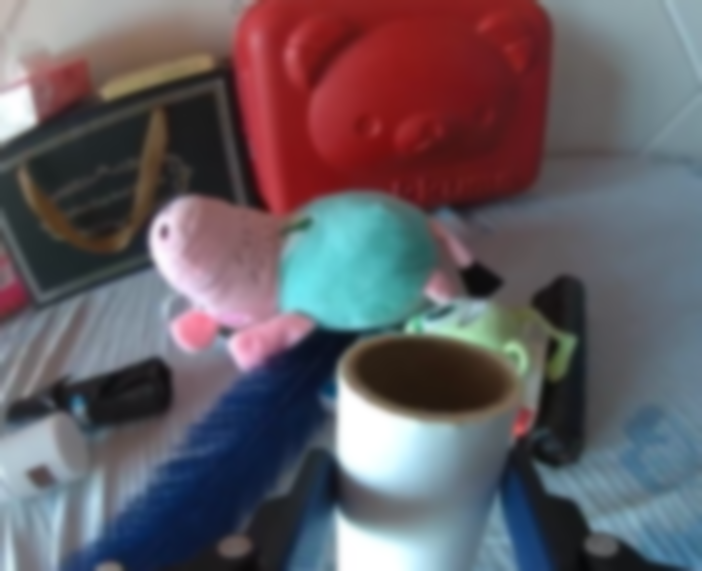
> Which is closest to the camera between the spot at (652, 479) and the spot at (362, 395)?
The spot at (362, 395)
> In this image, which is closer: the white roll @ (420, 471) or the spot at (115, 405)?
The white roll @ (420, 471)
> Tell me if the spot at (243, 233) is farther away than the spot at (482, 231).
No
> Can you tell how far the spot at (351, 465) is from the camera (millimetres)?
98 mm
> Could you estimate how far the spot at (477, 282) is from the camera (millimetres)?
298 mm
